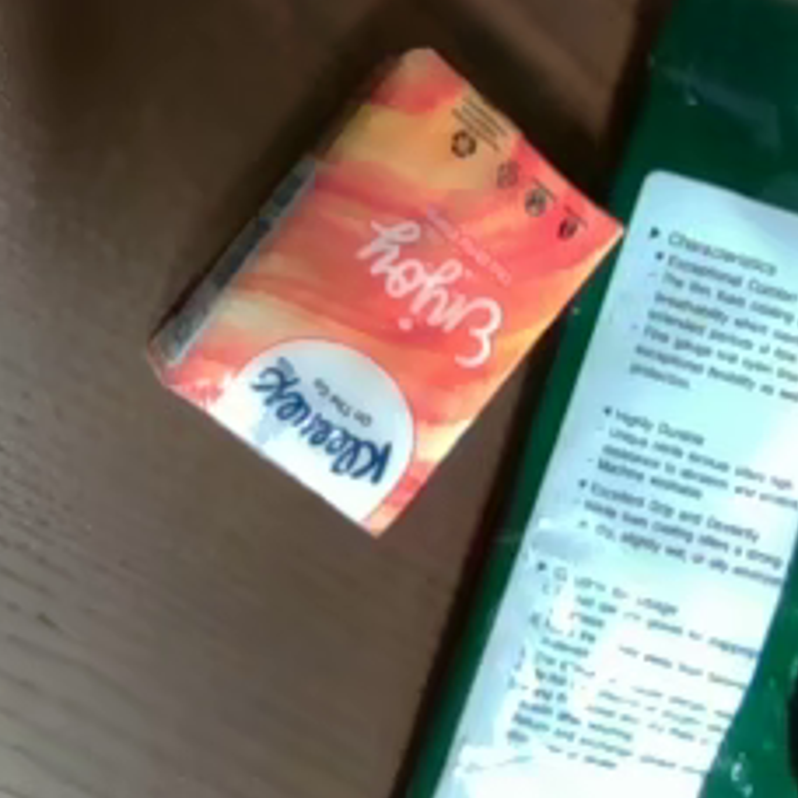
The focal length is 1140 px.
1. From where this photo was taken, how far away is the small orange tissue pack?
Approximately 20.2cm.
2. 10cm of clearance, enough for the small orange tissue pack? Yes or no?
Yes.
